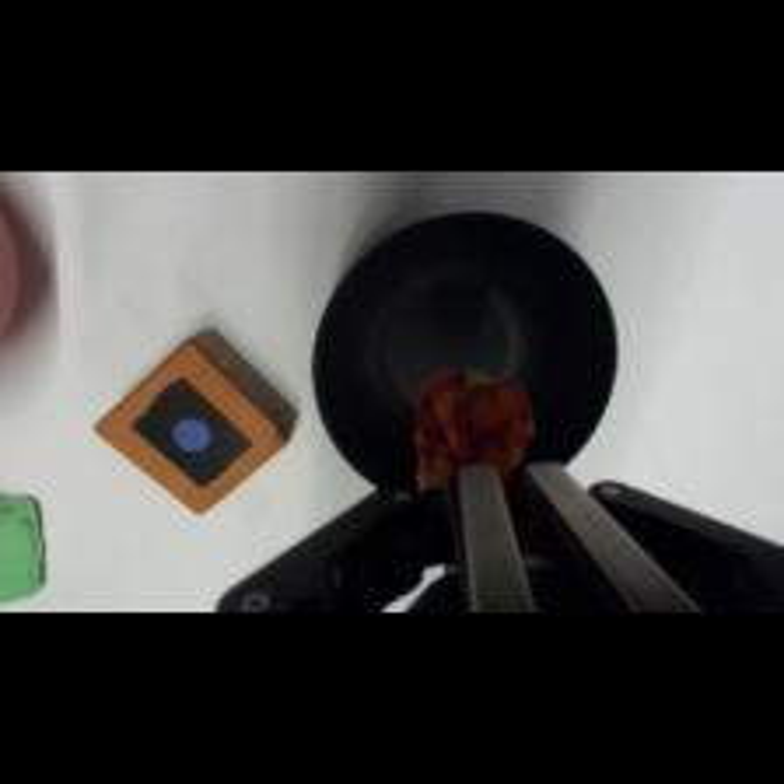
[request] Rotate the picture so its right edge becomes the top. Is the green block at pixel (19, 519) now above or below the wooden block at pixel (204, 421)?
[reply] below
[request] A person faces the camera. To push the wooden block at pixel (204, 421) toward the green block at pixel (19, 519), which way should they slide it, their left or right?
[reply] right
